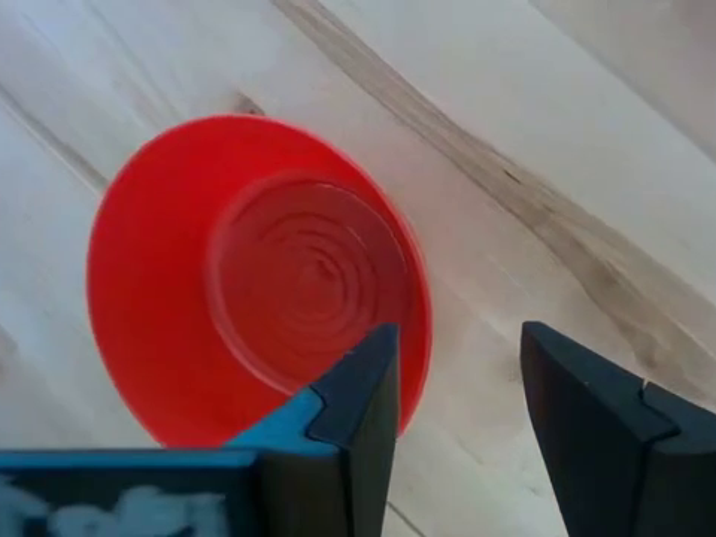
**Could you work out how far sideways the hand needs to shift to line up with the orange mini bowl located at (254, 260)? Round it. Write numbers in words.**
Left by eight centimetres.

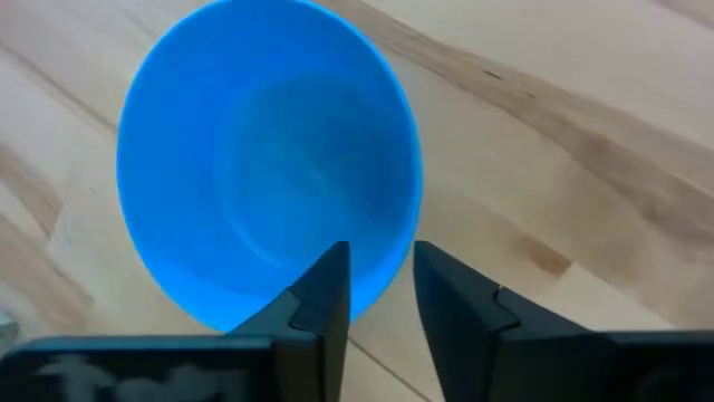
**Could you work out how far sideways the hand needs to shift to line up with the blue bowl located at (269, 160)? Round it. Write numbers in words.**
Left by five centimetres.

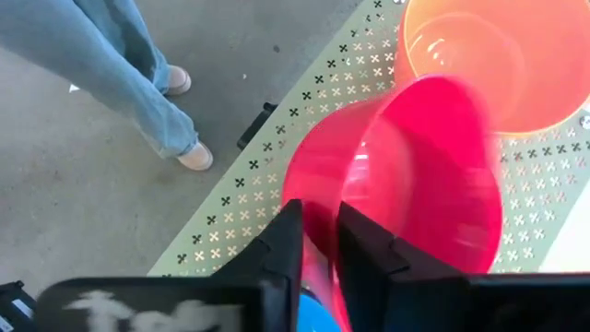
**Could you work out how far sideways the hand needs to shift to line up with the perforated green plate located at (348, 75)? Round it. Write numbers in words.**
Right by three centimetres.

